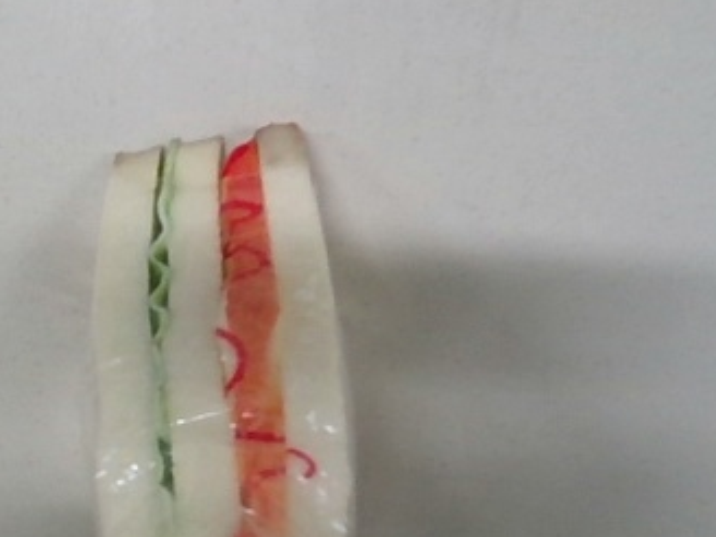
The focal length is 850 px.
### Which has more distance from the camera: the tray seen at <662, 252> or point <254, 204>?
The tray seen at <662, 252>.

### Which has more distance from the camera: the sandwich seen at <225, 468> or point <55, 247>?
Point <55, 247>.

### Which has more distance from the camera: point <201, 378> or point <599, 424>?
Point <599, 424>.

